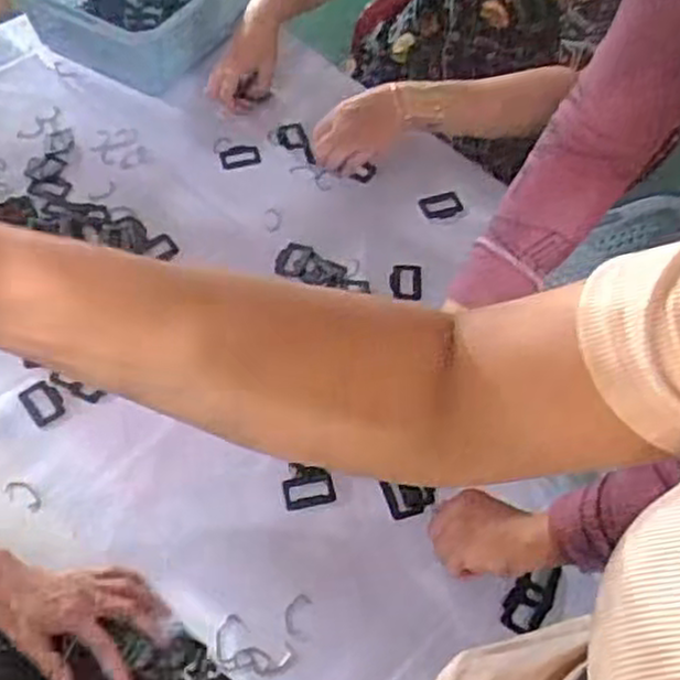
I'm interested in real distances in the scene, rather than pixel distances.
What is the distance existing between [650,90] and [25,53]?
0.95 meters

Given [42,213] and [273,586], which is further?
[42,213]

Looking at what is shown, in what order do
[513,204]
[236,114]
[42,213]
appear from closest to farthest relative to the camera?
[513,204] → [42,213] → [236,114]

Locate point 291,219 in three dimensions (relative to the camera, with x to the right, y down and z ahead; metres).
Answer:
(-0.061, -0.151, 1.033)

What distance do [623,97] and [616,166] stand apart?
58 millimetres

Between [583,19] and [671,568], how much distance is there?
0.91 meters

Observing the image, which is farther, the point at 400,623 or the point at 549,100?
the point at 549,100

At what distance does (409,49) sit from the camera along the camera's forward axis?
125.5 cm

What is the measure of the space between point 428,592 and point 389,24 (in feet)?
3.04

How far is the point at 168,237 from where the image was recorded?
1.03 metres

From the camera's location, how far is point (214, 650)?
2.398ft

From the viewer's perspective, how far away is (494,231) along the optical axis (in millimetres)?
772

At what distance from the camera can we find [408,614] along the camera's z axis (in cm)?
76.0

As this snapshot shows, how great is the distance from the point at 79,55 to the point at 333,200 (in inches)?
18.14

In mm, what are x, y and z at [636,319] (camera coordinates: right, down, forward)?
(106, -7, 296)

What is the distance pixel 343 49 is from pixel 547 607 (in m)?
0.96

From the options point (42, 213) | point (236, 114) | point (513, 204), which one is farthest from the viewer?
point (236, 114)

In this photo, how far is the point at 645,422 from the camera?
303 millimetres

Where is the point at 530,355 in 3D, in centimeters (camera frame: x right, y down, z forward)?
(7.4, 0.6, 31.9)

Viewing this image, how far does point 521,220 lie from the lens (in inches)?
29.53

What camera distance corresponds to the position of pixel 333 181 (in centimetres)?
107.3

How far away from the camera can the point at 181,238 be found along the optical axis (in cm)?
102.9

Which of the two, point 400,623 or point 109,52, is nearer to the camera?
point 400,623
